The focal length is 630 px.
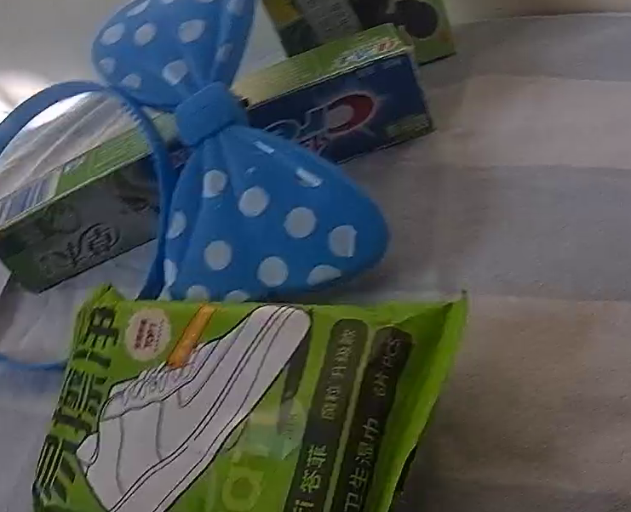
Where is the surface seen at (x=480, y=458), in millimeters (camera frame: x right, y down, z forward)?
(46, 54, 162)

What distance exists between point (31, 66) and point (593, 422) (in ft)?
1.380

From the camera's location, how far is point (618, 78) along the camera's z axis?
0.247m

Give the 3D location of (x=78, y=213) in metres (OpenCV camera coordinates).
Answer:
(-0.101, -0.021, 0.260)

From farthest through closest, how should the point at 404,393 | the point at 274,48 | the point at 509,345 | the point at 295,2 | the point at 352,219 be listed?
the point at 274,48 → the point at 295,2 → the point at 352,219 → the point at 509,345 → the point at 404,393

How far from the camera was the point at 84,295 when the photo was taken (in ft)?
0.871

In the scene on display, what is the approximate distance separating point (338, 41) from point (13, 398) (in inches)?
8.02

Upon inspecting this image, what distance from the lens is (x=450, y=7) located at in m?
0.316

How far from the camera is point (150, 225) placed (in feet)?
0.884

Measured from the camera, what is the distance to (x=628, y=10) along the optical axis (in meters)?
0.287

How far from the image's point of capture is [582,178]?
0.215 m

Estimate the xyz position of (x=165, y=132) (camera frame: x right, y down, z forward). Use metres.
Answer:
(-0.058, -0.051, 0.244)

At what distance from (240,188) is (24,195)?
0.391 ft

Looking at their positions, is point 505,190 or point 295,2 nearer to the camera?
point 505,190

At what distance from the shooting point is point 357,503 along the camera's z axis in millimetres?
120

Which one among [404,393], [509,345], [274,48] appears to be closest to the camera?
[404,393]

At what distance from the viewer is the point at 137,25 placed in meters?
0.246

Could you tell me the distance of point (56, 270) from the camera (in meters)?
0.274

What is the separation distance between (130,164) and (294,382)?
150 millimetres

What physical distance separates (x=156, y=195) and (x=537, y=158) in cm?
15.4

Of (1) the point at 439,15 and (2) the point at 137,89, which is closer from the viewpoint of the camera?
(2) the point at 137,89

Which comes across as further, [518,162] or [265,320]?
[518,162]

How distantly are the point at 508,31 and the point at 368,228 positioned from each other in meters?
0.161
